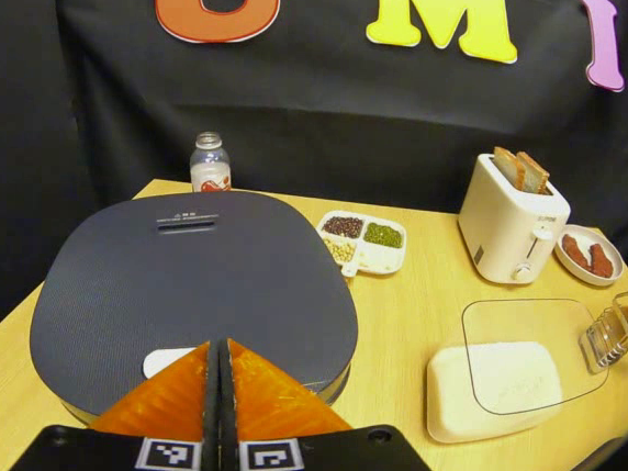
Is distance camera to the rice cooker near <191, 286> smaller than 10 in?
Yes
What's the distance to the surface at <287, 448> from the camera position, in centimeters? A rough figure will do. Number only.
7
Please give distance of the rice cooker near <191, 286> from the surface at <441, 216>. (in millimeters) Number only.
595
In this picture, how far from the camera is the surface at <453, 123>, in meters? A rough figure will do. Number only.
0.65
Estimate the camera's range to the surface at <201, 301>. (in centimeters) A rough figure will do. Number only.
20
